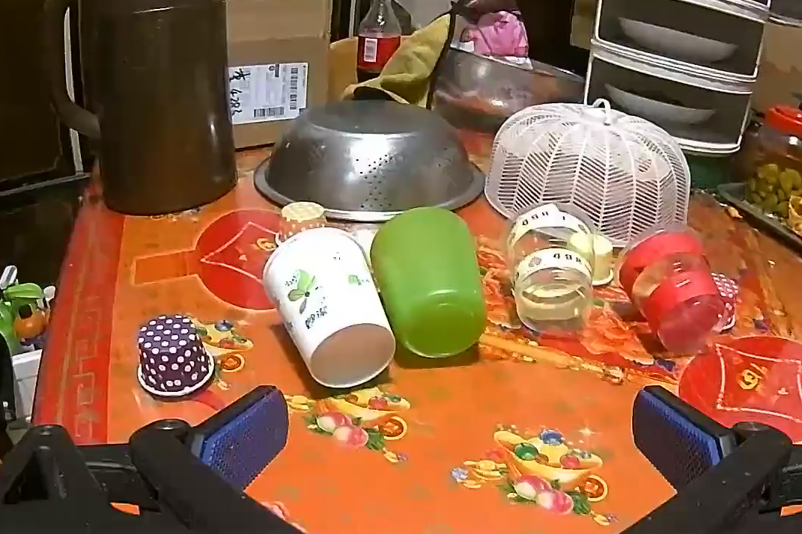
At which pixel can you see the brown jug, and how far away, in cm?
(156,78), 43.7 cm
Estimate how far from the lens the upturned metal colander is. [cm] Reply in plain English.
About 51.7 cm.
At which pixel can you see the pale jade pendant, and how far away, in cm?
I don't see the pale jade pendant anywhere in the frame.
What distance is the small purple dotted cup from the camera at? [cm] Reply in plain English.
Around 28.0 cm.
